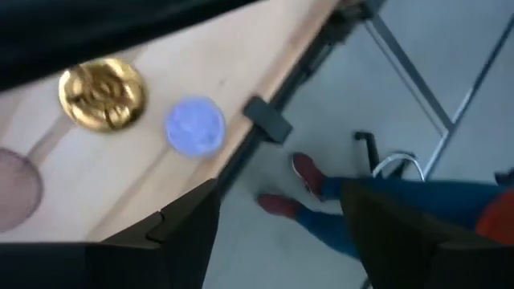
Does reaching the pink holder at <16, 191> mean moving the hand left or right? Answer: Left.
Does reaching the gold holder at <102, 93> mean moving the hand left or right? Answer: Left.
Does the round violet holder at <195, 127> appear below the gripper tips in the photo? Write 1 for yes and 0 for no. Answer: 0.
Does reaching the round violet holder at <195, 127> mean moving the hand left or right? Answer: Left.
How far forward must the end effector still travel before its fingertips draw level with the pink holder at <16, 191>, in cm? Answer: 8 centimeters or so.
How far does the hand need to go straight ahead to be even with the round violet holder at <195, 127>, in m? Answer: 0.12 meters from the fingertips.
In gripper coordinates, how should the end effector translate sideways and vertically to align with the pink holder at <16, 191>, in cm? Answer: The gripper should go 20 centimeters to the left and 5 centimeters down.
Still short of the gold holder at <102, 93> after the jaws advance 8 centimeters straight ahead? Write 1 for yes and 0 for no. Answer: 1
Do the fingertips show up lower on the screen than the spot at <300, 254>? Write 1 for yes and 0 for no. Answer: 0.
